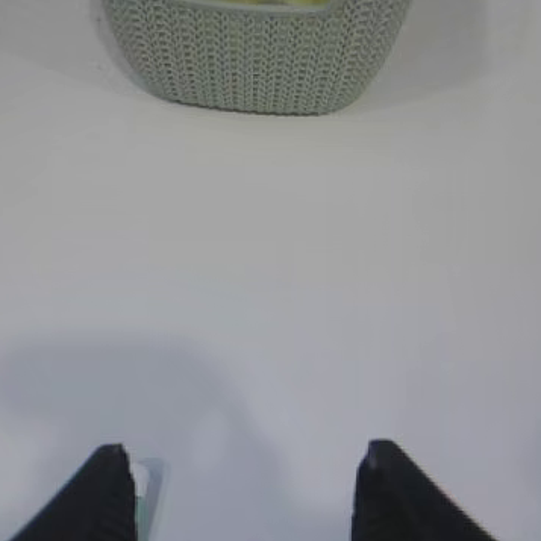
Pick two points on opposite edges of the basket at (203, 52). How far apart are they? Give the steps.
True span ≈ 12.8 cm
Edge pixels: (118, 43), (391, 43)
Span in pixels = 391 − 118 = 273 px
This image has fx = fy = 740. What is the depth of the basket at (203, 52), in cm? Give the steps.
Distance from the camera = focal length × true span / span in pixels = 740 × 12.8 / 273 = 34.7 cm
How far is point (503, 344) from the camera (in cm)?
31.9
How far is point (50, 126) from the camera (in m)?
0.37
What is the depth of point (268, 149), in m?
0.37
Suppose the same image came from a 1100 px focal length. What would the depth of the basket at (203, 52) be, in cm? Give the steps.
Distance from the camera = focal length × true span / span in pixels = 1100 × 12.8 / 273 = 51.6 cm
